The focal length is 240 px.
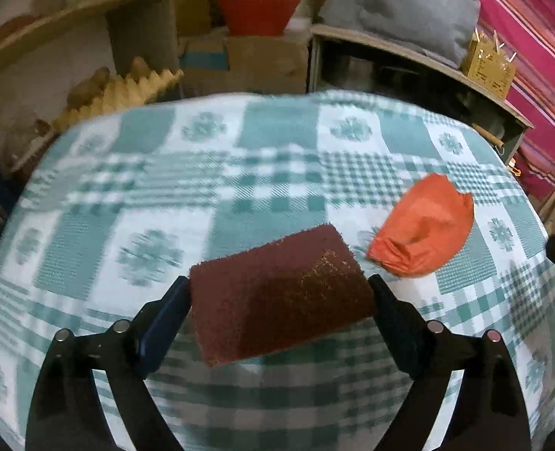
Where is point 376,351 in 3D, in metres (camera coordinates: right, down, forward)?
(0.055, 0.071, 0.109)

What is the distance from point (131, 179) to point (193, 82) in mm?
500

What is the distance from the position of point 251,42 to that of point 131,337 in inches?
22.98

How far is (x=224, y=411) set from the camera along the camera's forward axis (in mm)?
89

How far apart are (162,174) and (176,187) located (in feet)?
0.077

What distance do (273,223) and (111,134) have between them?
0.769 feet

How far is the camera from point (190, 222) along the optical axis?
15.6cm

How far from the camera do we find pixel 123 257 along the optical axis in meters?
0.135

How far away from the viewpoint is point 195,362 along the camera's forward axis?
103mm

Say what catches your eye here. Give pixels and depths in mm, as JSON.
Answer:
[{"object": "green checked tablecloth", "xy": [209, 186], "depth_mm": 176}, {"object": "orange crumpled wrapper", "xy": [426, 232], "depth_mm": 132}]

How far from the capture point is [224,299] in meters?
0.103

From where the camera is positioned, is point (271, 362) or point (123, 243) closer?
point (271, 362)

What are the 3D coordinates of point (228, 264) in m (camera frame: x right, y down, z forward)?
(-0.024, 0.019, 0.115)

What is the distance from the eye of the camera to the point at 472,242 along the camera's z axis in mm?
153

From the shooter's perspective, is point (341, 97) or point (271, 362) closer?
point (271, 362)

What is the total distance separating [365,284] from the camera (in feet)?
0.330

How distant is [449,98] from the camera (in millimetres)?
584

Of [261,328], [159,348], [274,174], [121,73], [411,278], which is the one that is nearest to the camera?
[159,348]
